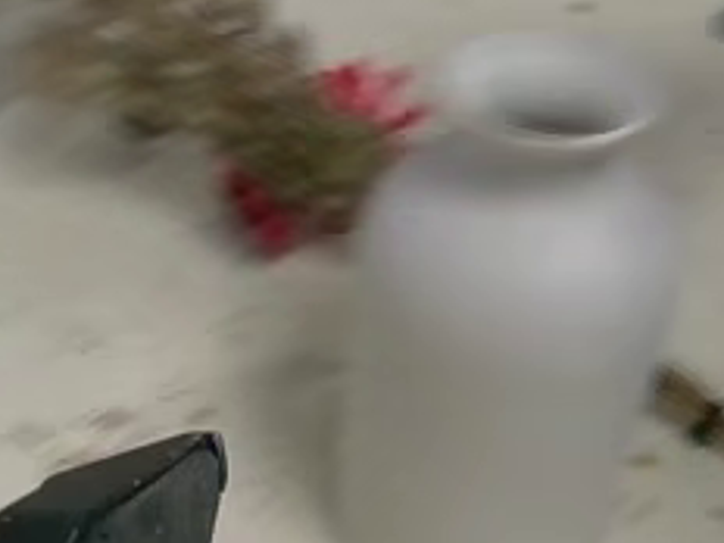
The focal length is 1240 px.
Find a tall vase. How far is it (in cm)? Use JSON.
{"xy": [516, 244], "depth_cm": 24.9}
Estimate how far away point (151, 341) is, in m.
0.378
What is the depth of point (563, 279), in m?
0.252
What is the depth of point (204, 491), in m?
0.097
